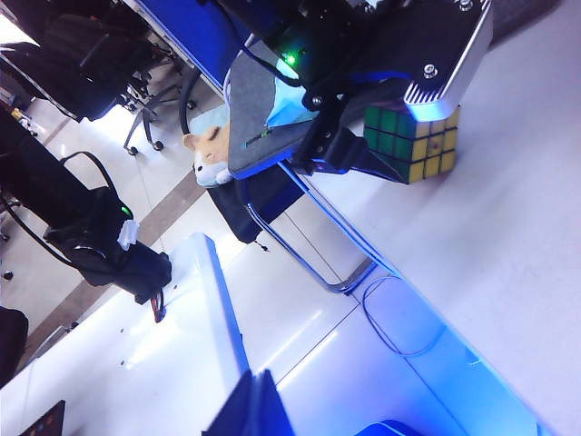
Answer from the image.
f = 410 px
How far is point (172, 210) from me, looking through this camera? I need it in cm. 232.3 centimeters
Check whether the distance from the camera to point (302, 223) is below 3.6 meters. yep
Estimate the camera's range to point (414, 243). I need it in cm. 35.5 centimeters
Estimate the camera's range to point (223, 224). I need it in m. 1.940 meters
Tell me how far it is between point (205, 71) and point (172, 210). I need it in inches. 65.3 inches
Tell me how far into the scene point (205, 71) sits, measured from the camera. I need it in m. 0.766 meters
